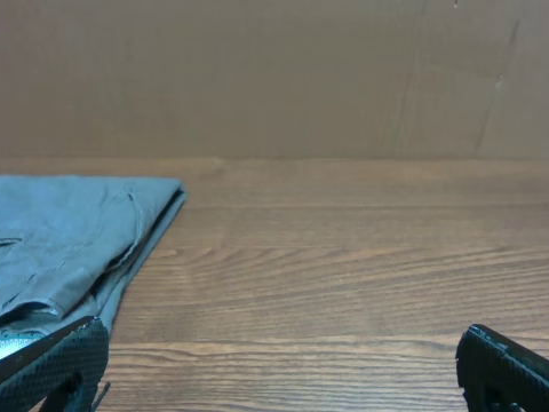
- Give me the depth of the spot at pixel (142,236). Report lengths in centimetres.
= 35.7
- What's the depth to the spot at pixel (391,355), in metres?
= 0.285
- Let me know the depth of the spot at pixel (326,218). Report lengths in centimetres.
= 46.0
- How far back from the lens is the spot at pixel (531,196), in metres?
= 0.514
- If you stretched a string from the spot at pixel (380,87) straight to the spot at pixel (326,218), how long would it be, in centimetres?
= 24.1
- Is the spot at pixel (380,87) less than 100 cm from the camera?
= Yes.
